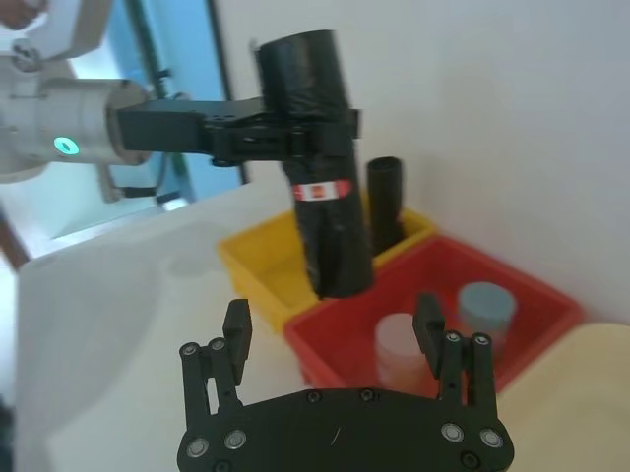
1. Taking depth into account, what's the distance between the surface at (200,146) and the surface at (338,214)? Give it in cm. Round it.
9 cm.
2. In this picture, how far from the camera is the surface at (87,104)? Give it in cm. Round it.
23 cm.
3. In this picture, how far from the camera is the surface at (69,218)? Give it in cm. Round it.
219 cm.
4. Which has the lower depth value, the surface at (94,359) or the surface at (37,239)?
The surface at (94,359).
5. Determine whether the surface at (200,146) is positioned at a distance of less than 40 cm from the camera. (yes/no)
Yes.
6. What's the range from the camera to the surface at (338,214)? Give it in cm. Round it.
23 cm.
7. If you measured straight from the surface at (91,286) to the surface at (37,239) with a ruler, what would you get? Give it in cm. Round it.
198 cm.
